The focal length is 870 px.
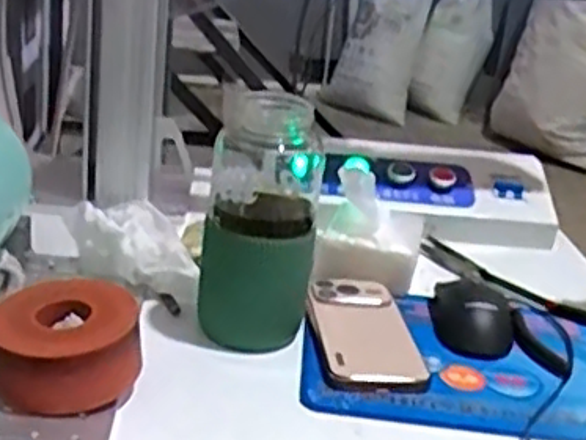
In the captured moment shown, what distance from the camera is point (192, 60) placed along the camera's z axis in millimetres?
2723

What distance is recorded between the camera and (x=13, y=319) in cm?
55.7

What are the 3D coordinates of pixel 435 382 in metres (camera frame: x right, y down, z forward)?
(0.106, 0.121, 0.653)

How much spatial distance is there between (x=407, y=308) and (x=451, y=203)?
208mm

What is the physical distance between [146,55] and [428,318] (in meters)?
0.38

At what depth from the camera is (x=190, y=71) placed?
8.963ft

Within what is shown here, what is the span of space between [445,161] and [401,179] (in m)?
0.07

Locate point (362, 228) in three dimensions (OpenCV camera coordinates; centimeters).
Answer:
(6.5, 0.8, 82.7)

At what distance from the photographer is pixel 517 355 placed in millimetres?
707

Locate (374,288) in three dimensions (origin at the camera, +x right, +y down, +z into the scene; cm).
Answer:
(7.1, 5.9, 76.1)

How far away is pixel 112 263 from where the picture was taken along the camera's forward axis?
2.446 ft

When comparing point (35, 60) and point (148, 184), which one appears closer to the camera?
point (148, 184)

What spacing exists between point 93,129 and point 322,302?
325mm

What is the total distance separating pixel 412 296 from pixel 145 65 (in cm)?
35.4

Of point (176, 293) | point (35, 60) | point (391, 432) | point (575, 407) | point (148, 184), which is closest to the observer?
point (391, 432)

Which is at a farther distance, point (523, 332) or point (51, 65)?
point (51, 65)

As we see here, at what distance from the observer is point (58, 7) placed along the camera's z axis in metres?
2.79

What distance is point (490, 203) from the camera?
0.94 m

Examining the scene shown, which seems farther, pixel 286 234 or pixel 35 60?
pixel 35 60

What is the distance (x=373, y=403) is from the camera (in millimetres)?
620

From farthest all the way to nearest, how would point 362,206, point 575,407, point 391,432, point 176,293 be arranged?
1. point 362,206
2. point 176,293
3. point 575,407
4. point 391,432

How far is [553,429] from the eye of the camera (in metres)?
0.62

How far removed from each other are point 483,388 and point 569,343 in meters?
0.12
